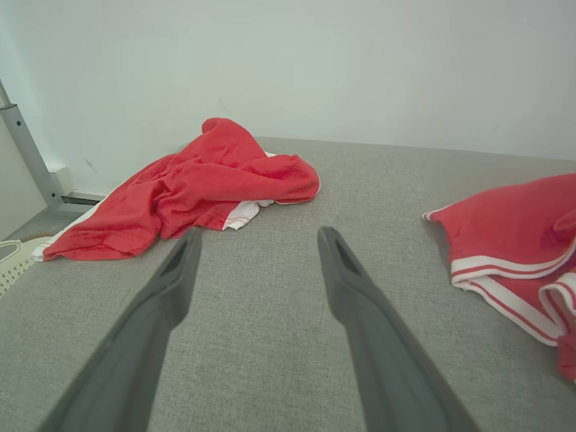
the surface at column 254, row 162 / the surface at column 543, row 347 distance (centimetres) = 28.2
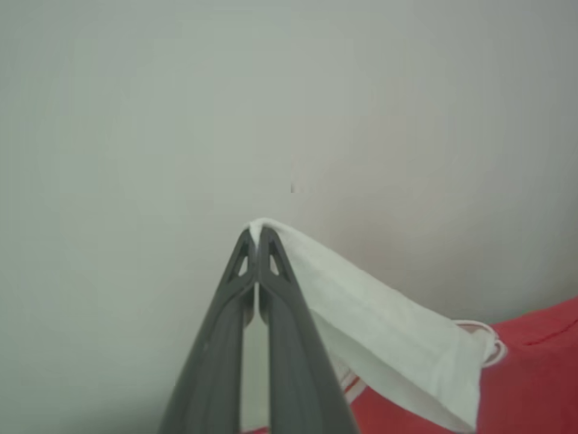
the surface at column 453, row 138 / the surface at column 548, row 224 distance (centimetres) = 27.6
